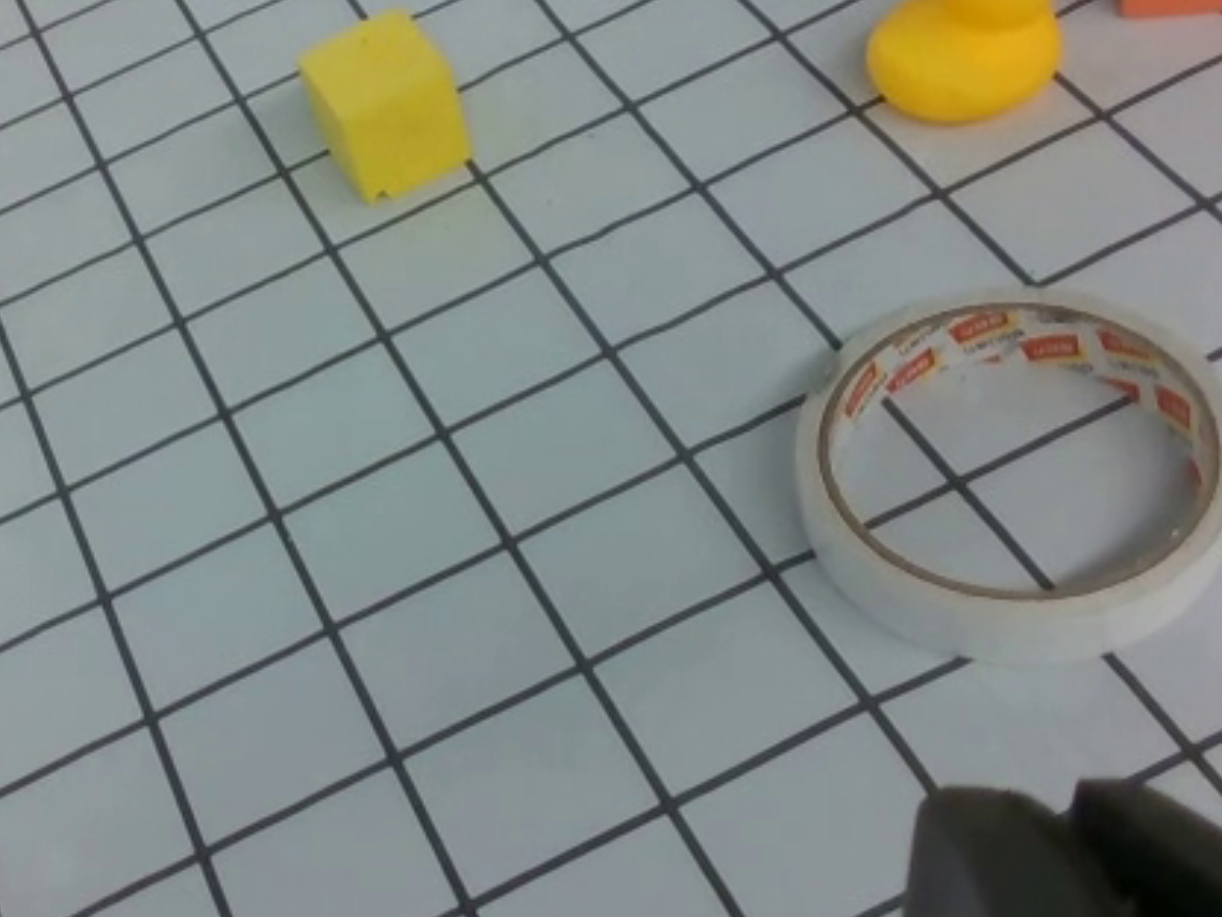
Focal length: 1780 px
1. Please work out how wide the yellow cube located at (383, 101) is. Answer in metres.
0.040 m
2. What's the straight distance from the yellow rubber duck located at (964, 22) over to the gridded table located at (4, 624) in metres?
0.291 m
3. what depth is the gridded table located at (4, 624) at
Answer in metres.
0.451 m
